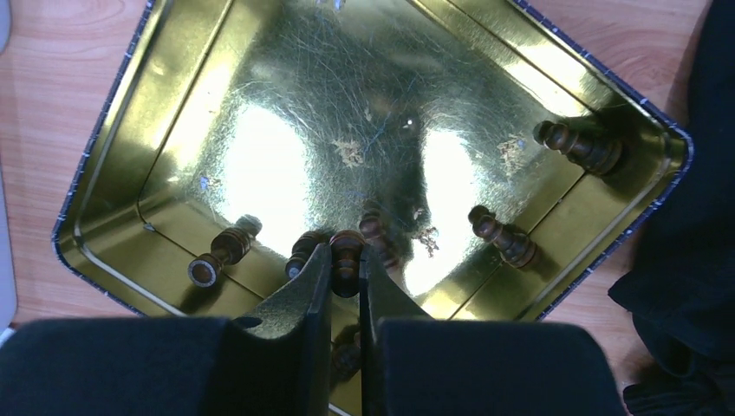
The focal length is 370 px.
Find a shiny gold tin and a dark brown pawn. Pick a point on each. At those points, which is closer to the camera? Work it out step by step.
Shiny gold tin: at (302, 110), depth ≈ 17.0 cm
Dark brown pawn: at (593, 152), depth ≈ 14.9 cm
Comparison: 14.9 < 17.0
Answer: dark brown pawn
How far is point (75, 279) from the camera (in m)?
0.21
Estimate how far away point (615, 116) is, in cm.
14.7
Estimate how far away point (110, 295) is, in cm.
14.8
